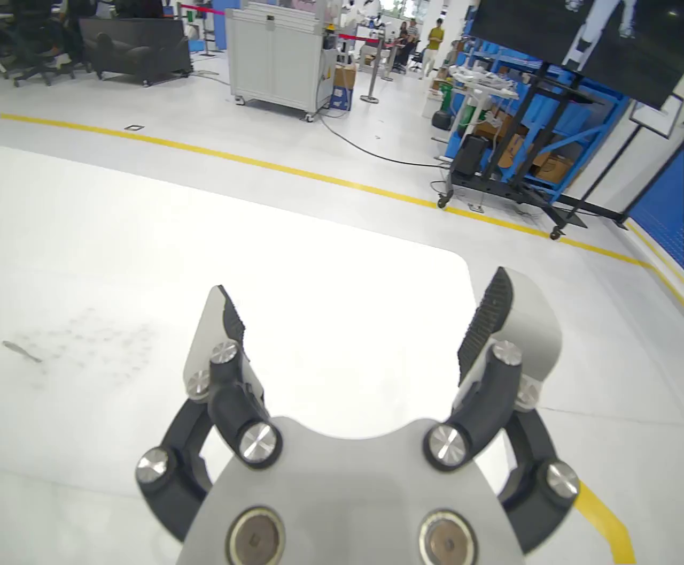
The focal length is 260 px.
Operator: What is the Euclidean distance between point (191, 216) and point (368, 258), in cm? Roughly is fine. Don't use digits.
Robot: twenty-nine centimetres
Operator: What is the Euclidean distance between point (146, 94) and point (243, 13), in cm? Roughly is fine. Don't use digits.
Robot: one hundred forty-five centimetres
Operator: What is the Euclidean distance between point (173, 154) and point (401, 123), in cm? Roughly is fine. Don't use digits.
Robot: two hundred eighty-two centimetres
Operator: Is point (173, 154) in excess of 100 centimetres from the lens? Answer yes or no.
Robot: yes
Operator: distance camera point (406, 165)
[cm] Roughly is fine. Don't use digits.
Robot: two hundred forty-three centimetres
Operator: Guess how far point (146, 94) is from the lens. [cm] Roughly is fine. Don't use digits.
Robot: two hundred sixty-nine centimetres
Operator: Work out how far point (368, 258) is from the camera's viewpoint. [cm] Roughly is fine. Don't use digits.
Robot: forty centimetres
